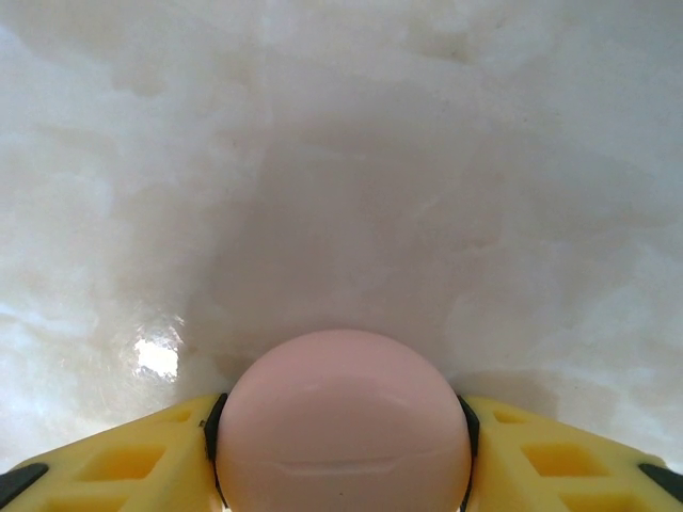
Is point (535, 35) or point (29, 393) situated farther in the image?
point (29, 393)

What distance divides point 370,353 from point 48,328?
0.229 feet

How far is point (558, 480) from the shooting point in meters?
0.059

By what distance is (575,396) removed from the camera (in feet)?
0.301

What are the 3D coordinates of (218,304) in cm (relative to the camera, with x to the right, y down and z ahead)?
(-2.6, 0.9, 8.8)

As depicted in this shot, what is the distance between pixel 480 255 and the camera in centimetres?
8.4

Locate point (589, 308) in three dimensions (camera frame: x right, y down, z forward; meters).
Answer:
(0.051, 0.010, 0.086)

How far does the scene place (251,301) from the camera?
0.087 metres

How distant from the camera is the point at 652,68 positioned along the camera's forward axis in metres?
0.074

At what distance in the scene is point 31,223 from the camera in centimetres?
8.4

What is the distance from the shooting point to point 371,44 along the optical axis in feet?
0.244

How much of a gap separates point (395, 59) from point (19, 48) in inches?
2.68

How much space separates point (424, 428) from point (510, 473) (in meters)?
0.015

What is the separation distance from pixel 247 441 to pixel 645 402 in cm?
8.6

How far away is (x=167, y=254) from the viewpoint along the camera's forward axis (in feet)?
0.279
